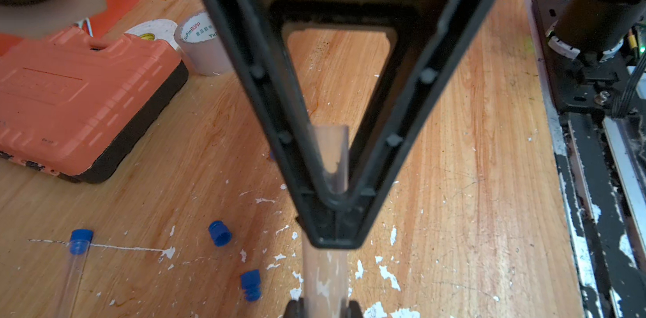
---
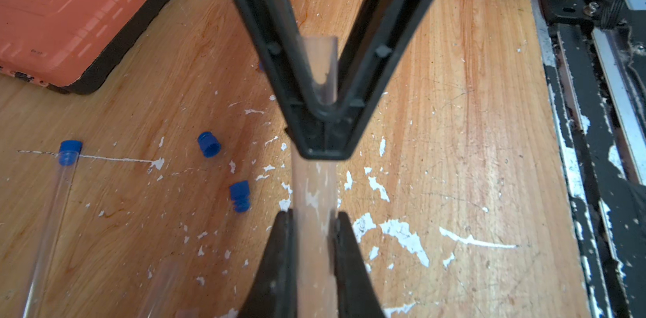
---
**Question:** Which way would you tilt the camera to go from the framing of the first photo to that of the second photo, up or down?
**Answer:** Down.

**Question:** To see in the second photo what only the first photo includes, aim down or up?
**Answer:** Up.

